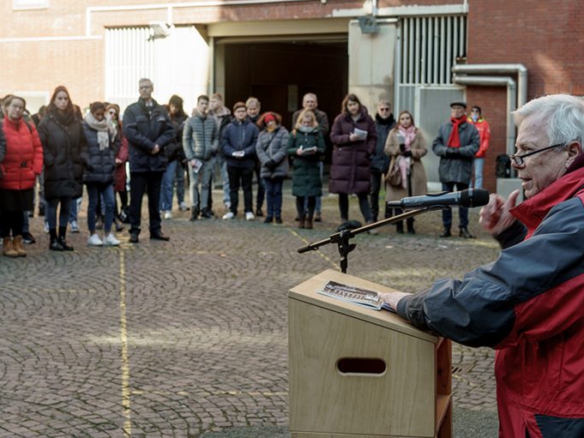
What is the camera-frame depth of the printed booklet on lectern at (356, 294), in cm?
317.8
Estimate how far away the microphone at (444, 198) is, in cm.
326.8
